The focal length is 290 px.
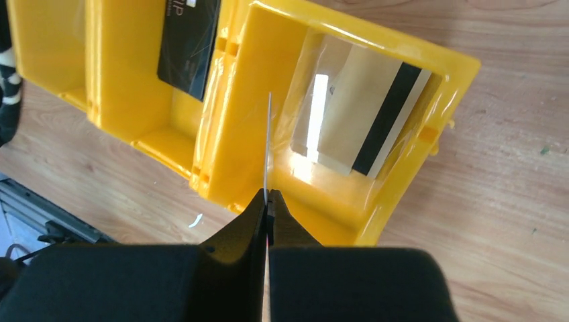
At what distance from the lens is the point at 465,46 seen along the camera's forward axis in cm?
17.5

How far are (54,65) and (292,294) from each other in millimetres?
379

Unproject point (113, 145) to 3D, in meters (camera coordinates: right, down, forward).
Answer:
(-0.223, -0.018, 0.380)

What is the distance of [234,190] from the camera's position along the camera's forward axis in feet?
0.763

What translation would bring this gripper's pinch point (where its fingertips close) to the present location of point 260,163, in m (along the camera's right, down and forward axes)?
(-0.012, -0.016, 0.096)

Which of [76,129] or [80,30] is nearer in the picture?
[80,30]

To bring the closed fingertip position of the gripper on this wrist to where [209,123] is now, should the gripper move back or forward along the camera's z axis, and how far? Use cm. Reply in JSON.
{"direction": "forward", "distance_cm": 3.7}

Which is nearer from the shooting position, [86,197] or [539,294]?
[539,294]

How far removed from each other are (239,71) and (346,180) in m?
0.124

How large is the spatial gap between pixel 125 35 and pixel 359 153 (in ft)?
0.665

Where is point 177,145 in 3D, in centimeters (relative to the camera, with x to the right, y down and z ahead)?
(-10.4, -1.4, 28.8)

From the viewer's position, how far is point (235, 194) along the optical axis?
9.25 inches

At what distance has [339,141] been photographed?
0.218 meters

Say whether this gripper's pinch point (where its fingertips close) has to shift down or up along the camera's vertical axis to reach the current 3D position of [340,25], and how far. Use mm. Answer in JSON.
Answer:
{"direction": "up", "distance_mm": 80}

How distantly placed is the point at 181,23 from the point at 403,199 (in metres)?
0.228

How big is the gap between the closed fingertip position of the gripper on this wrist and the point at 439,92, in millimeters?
92

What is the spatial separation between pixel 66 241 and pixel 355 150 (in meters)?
0.566

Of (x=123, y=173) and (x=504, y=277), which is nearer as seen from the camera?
(x=504, y=277)

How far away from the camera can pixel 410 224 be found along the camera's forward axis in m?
0.224

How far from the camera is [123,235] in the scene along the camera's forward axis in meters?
0.437

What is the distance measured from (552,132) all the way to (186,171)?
0.264 m

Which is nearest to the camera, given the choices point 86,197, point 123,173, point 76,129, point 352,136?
point 352,136

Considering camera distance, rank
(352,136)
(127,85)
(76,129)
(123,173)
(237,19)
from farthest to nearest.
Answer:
(76,129) → (123,173) → (127,85) → (352,136) → (237,19)

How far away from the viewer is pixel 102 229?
18.25 inches

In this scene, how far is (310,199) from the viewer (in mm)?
256

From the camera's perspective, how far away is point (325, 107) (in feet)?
0.712

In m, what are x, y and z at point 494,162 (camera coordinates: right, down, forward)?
(0.138, 0.002, 0.185)
